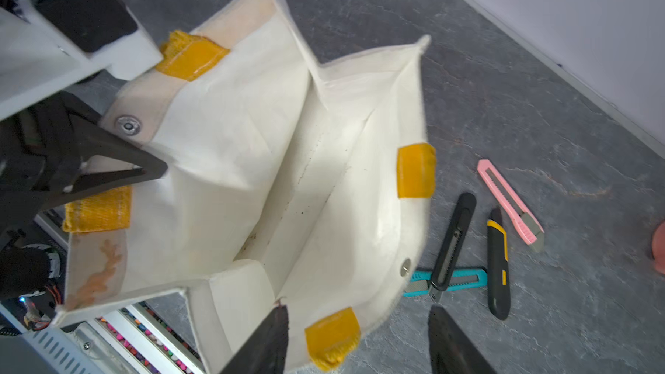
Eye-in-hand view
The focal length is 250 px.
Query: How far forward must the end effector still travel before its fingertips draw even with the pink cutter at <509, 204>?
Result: Approx. 28.5 cm
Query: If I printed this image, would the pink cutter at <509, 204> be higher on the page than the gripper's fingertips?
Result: Yes
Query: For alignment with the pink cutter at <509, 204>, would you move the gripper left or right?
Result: Right
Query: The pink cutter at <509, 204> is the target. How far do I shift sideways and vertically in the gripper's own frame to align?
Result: 24.8 cm right and 12.1 cm down
